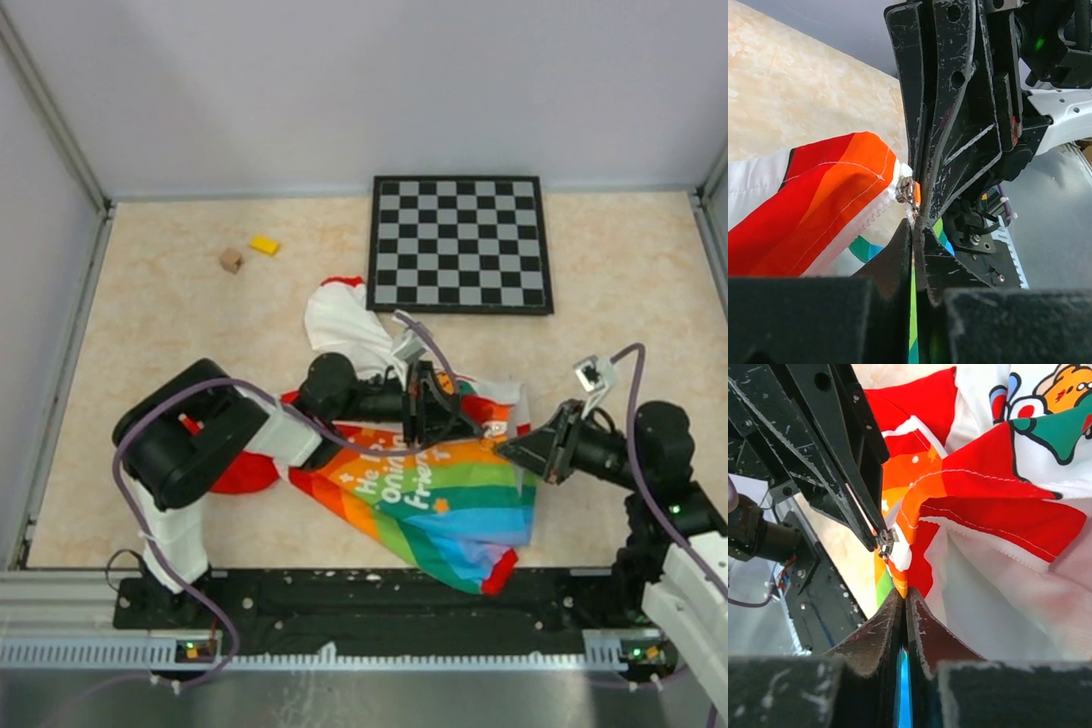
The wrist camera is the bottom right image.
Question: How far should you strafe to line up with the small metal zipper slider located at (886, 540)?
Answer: left 0.008 m

